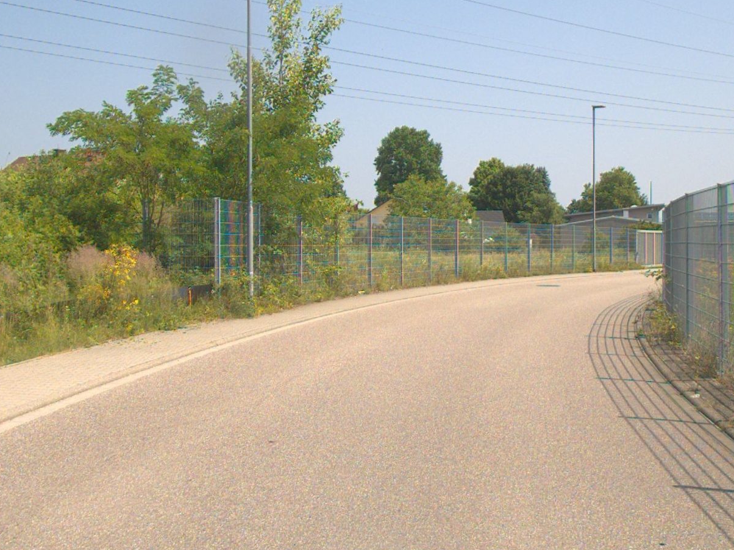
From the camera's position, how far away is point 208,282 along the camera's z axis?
18388mm

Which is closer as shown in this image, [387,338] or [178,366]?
[178,366]

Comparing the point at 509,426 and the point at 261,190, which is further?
the point at 261,190

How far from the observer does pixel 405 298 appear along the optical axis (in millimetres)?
25099

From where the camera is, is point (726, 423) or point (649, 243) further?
point (649, 243)

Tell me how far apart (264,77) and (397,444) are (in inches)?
665

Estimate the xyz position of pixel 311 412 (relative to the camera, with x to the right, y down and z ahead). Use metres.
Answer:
(-0.50, 1.17, 8.86)

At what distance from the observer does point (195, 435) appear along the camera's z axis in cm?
778

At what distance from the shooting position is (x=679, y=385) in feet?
35.1

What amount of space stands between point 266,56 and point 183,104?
399 cm

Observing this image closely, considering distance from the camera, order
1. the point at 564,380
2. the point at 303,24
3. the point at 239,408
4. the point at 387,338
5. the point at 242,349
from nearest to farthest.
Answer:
the point at 239,408, the point at 564,380, the point at 242,349, the point at 387,338, the point at 303,24

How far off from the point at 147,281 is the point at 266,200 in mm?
5107

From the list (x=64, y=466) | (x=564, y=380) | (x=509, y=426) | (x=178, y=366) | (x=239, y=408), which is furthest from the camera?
(x=178, y=366)

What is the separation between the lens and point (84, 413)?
865cm

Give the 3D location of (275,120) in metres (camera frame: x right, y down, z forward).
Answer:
(-1.89, -3.06, 20.34)

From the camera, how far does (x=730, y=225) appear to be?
10529 mm

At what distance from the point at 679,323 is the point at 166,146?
10.1 metres

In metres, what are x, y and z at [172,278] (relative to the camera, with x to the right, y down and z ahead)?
(-3.72, 0.05, 18.91)

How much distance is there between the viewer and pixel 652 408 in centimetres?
919

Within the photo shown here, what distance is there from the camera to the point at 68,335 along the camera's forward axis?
43.3ft

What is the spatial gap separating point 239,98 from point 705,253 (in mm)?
14055

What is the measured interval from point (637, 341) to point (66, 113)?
12512 mm

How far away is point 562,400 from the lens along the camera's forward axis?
31.5 feet
